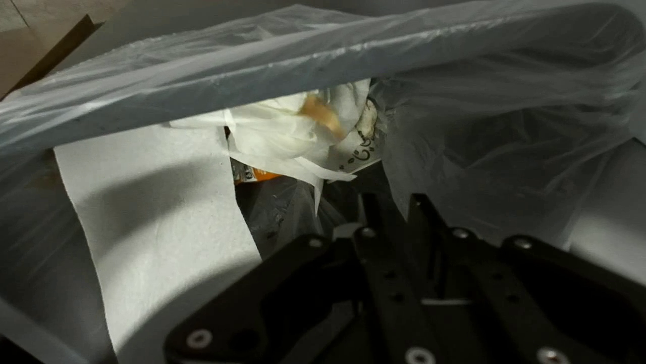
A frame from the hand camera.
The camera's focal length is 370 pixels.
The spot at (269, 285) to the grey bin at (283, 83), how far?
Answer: About 3.8 inches.
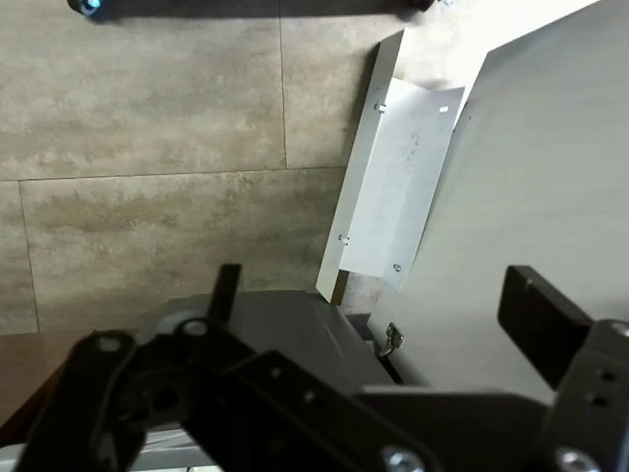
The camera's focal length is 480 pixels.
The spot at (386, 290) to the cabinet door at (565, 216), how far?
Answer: About 14.8 inches.
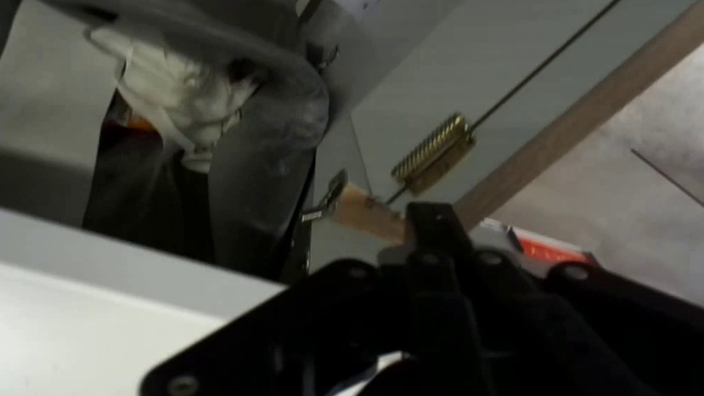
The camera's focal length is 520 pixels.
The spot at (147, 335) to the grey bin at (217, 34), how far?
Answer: About 13.0 inches.
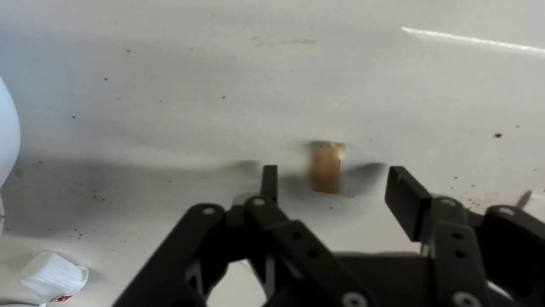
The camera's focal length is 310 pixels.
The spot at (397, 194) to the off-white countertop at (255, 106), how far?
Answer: About 3.2 inches.
